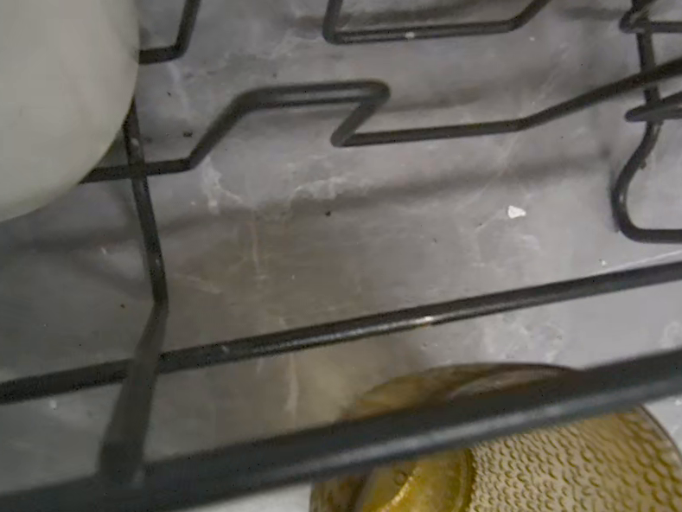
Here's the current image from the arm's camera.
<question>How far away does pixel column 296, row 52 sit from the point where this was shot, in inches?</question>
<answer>It's 7 inches away.</answer>
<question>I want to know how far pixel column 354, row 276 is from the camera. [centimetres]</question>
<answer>Roughly 18 centimetres.</answer>
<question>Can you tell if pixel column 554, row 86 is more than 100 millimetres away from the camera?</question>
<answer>Yes.</answer>
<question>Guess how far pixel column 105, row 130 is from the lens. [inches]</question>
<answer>Maybe 5 inches.</answer>
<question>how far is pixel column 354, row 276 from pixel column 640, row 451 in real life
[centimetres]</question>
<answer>About 9 centimetres apart.</answer>
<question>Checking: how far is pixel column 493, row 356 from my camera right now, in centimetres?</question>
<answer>Close to 18 centimetres.</answer>
